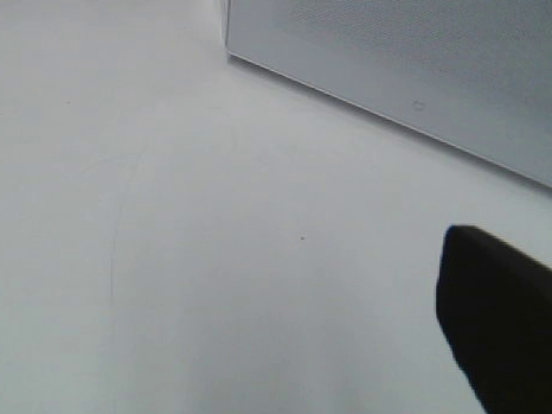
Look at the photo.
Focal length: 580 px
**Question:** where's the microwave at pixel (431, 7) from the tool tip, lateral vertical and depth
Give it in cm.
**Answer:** 15.0 centimetres right, 2.1 centimetres up and 29.0 centimetres forward

